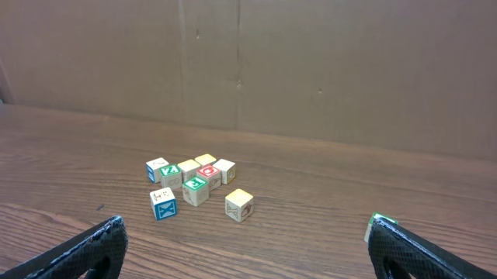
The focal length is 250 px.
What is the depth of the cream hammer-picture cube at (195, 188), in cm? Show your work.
Real size ≈ 4.4 cm
Opposite edges: (195, 177), (195, 205)
Size in the image = 205 - 177 = 28 px
Depth = focal length * real size / size in the image = 250 * 4.4 / 28 = 39.3 cm
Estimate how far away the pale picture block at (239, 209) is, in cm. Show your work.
Real size ≈ 4.6 cm
Opposite edges: (239, 189), (239, 222)
Size in the image = 222 - 189 = 33 px
Depth = focal length * real size / size in the image = 250 * 4.6 / 33 = 34.8 cm
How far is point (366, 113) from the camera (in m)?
0.561
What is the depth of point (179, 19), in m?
0.582
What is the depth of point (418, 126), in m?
0.543
